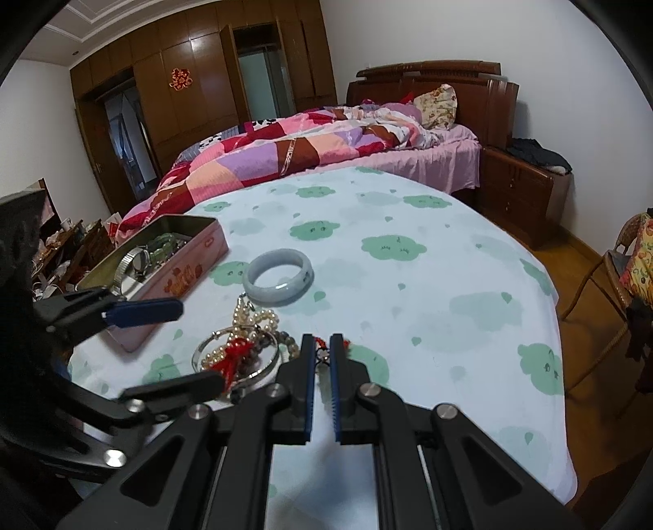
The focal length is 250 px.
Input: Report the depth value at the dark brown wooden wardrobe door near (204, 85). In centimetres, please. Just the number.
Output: 219.3
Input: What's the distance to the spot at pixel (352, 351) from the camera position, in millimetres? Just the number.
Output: 177
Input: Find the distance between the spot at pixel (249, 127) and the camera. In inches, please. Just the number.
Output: 71.8
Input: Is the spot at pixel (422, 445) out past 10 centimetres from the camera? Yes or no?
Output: no
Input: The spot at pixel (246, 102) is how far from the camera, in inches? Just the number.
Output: 94.3
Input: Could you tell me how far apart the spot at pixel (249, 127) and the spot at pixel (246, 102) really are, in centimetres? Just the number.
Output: 105.6
